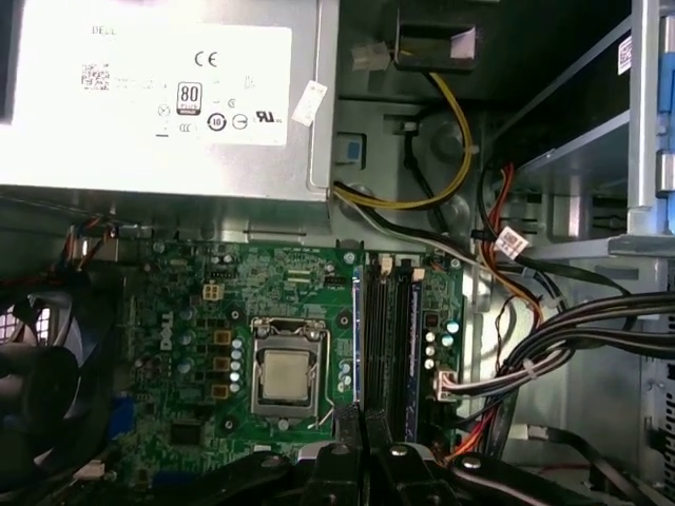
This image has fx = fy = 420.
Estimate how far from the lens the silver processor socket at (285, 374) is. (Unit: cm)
27.9 cm
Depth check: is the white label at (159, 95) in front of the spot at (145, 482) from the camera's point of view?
yes
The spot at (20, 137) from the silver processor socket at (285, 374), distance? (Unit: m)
0.195 m
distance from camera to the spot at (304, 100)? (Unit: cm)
14.8 cm
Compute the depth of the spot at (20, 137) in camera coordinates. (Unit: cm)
14.8 cm
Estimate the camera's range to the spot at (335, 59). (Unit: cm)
14.8 cm
